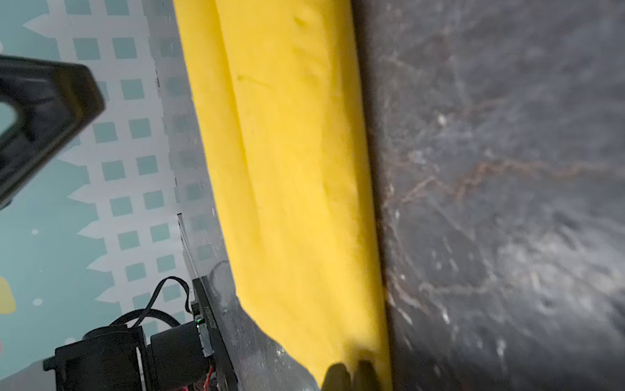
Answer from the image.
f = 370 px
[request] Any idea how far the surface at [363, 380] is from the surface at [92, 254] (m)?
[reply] 0.710 meters
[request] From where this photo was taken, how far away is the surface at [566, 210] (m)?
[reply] 0.041 meters
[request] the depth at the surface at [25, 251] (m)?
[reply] 0.641 meters
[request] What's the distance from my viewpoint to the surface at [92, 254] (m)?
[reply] 0.682 meters
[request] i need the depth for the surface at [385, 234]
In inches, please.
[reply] 3.1 inches
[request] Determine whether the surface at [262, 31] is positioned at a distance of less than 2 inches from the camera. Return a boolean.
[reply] false
